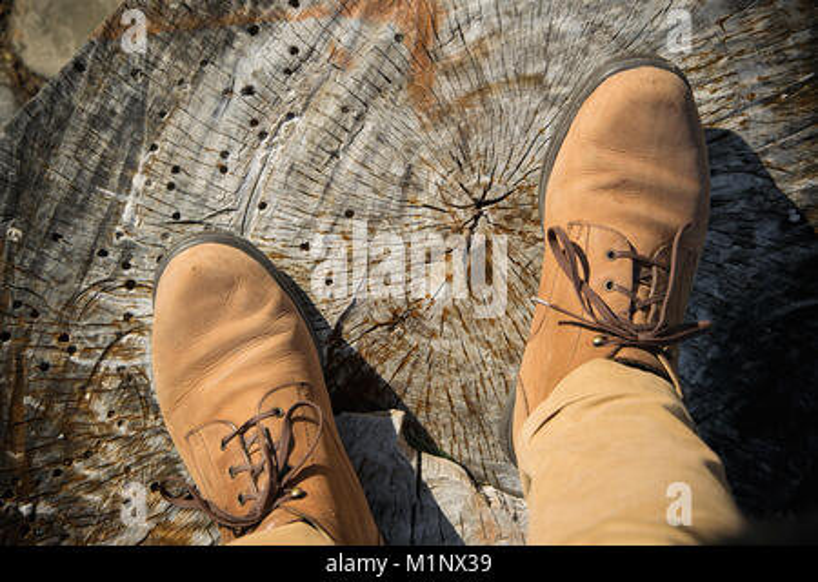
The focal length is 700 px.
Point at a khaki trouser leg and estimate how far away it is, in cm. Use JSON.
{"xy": [620, 464], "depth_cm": 36.0}
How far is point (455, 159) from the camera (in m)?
0.481
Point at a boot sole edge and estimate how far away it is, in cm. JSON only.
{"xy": [549, 164], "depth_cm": 48.0}
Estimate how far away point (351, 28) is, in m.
0.473
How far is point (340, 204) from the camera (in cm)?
48.8
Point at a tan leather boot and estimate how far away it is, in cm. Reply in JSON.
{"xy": [618, 231], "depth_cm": 48.3}
